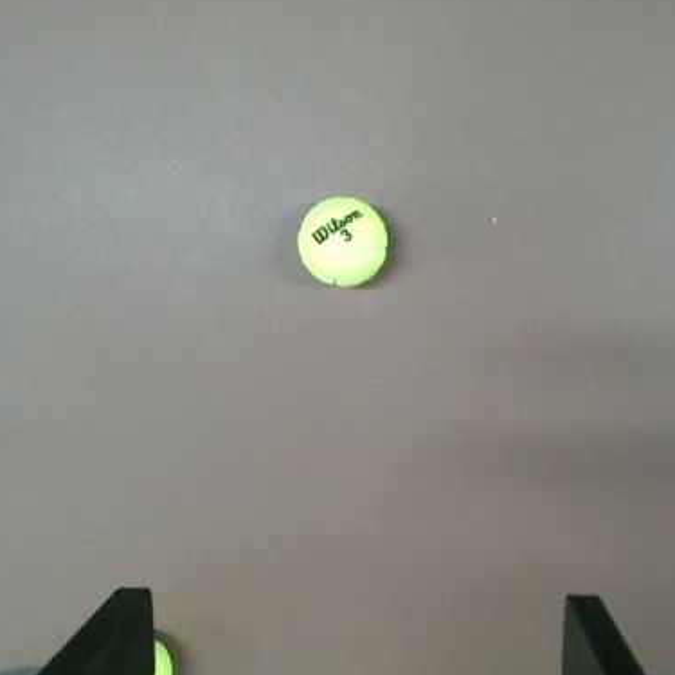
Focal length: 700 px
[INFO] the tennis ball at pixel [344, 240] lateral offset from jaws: 34 mm to the left
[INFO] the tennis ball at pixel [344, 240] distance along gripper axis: 366 mm
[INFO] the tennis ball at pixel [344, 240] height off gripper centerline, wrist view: 126 mm up
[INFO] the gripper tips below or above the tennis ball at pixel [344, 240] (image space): below
